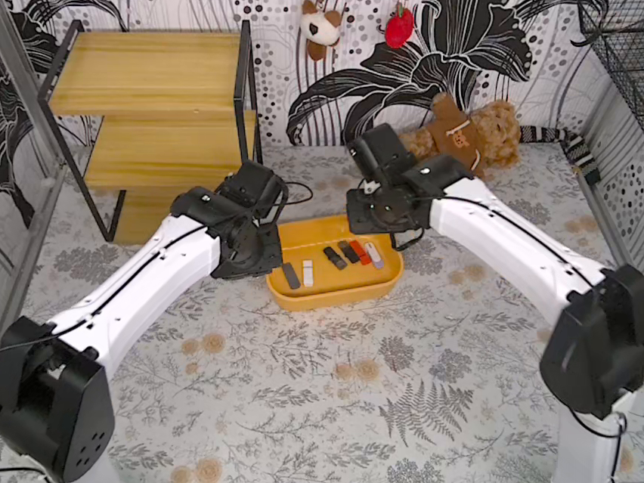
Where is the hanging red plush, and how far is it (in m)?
(397, 27), 0.961 m
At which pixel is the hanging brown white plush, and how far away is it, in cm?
(322, 29), 96.1 cm
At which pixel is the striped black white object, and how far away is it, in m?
(528, 134), 1.223 m
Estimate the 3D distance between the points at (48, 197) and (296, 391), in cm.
71.0
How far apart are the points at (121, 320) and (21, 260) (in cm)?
74.3
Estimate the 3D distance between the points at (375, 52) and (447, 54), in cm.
14.6
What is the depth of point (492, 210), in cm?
58.5
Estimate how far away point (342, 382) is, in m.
0.900
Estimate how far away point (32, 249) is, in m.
1.126
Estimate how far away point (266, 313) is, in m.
0.982
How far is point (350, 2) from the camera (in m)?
1.018
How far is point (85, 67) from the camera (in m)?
0.910
